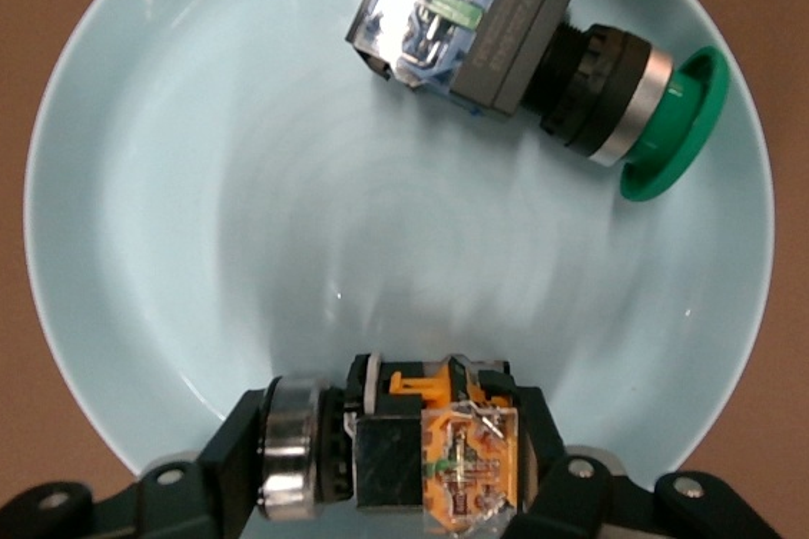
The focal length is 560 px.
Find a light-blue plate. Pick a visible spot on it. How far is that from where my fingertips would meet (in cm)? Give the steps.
Where the fingertips would meet: pixel (395, 411), depth ≈ 16.4 cm
Light-blue plate: pixel (224, 210), depth ≈ 15.3 cm
Ahead = object depth - fingertip depth = 15.3 - 16.4 = -1.1 cm
Right of the fingertips ≈ -4.7 cm
Down from the fingertips ≈ -6.0 cm
Total distance = √(ahead² + right² + down²) = √((-1.1)² + (-4.7)² + (-6.0)²) = 7.7 cm
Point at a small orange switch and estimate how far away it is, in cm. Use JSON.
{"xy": [433, 453], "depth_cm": 13.1}
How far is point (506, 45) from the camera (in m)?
0.117
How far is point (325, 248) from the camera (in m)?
0.155
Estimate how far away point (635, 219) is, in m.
0.151
